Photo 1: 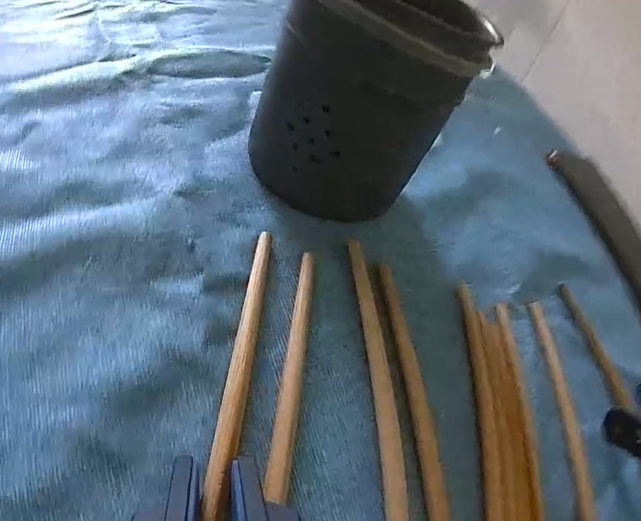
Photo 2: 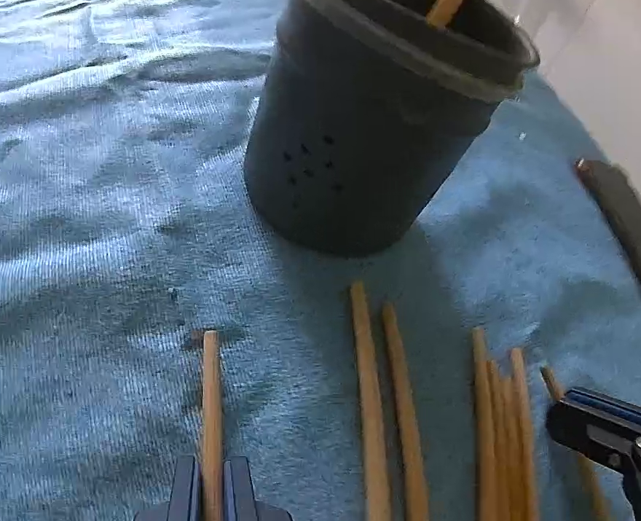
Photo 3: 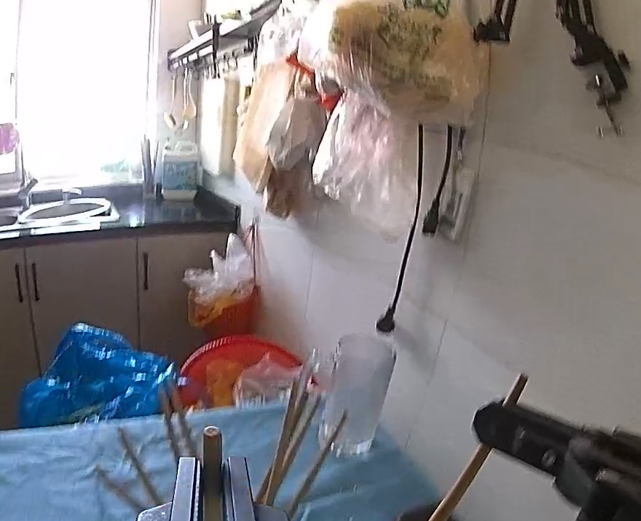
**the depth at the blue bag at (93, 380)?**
Looks like 82.9 cm.

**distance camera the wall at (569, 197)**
Looks like 52.9 cm.

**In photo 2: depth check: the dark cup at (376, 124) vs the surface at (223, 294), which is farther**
My answer is the surface at (223, 294).

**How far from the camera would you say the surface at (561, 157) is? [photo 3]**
The depth is 53.3 cm.

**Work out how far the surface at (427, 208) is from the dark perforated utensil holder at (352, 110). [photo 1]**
9.0 cm

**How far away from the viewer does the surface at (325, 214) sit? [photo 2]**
I'd estimate 16.1 cm.

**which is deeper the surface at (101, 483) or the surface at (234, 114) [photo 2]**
Farther: the surface at (234, 114)

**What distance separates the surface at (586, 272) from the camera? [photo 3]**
The camera is 51.0 cm from the surface at (586, 272).

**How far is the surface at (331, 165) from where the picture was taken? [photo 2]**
About 14.3 cm from the camera.

